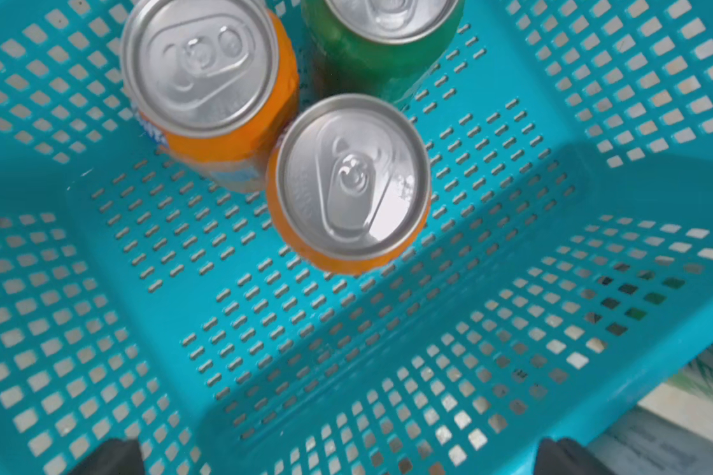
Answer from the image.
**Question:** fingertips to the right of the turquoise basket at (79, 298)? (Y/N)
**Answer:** Y

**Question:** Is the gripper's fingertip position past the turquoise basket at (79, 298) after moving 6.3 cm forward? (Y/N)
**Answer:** N

